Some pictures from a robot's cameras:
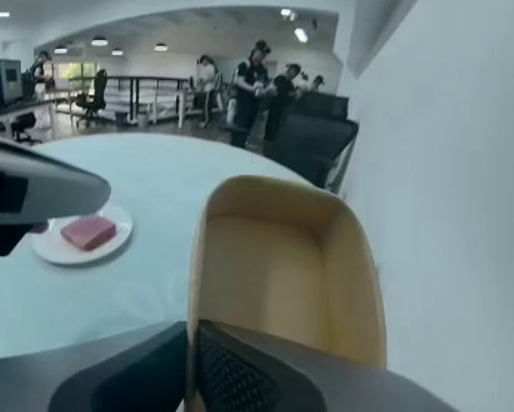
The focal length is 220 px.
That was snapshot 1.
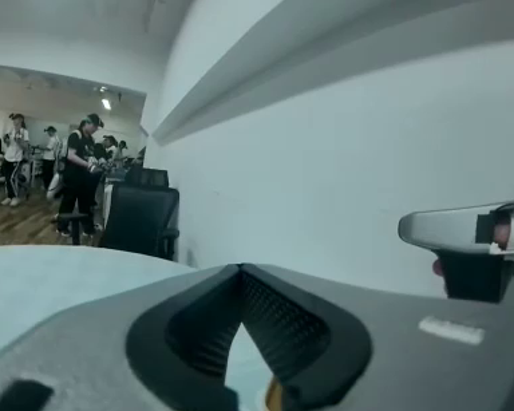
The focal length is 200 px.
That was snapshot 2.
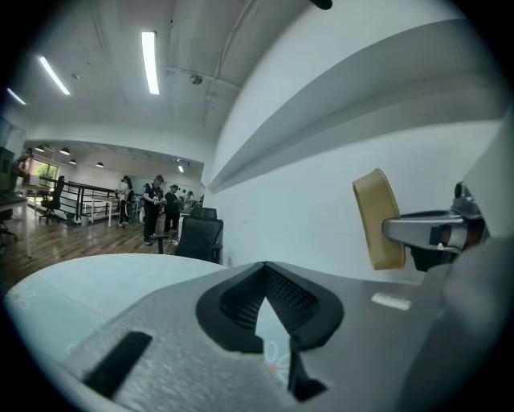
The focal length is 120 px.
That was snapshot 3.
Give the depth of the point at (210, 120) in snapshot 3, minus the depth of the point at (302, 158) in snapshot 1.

973 millimetres

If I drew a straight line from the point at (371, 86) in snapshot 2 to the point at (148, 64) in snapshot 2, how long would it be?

approx. 3187 millimetres

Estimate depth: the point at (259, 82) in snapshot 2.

approx. 669 millimetres

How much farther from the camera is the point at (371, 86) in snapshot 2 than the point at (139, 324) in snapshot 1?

157 millimetres

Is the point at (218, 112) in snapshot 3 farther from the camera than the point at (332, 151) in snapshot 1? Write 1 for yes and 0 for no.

1

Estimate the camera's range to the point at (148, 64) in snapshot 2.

approx. 2242 millimetres

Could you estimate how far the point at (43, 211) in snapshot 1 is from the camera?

approx. 88 millimetres

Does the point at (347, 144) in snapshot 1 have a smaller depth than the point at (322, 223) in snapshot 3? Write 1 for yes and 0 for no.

0

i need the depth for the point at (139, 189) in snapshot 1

approx. 432 millimetres

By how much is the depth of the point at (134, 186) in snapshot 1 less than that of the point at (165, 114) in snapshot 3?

1679 millimetres

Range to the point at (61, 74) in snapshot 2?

approx. 1618 millimetres

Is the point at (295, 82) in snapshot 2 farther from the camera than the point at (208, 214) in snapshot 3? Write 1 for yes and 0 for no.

0

